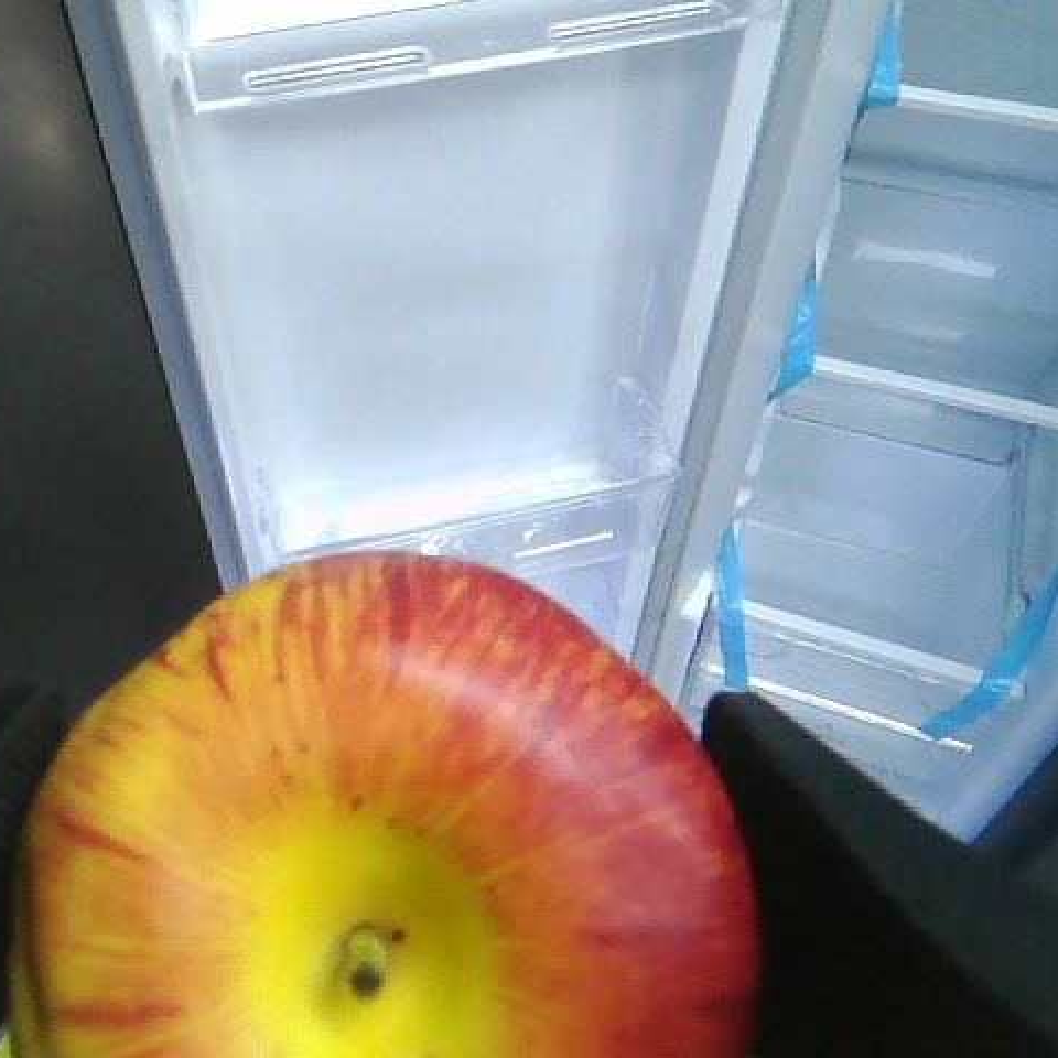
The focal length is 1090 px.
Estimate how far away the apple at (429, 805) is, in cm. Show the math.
Actual size ≈ 6.2 cm
Edge pixels: (34, 805), (730, 805)
Apparent size = 730 - 34 = 696 px
Distance = focal length × actual size / apparent size = 1090 × 6.2 / 696 = 9.7 cm
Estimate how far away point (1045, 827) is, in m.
1.015
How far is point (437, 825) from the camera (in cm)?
9.3
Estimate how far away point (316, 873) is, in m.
0.093
